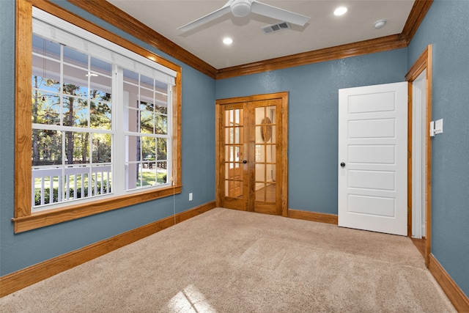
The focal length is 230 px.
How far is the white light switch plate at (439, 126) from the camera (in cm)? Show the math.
Edge pixels: (439, 119), (439, 134)
True size ≈ 13.1 cm
Size in pixels = 134 − 119 = 15 px
Depth = focal length × true size ÷ size in pixels = 230 × 13.1 ÷ 15 = 200.9 cm
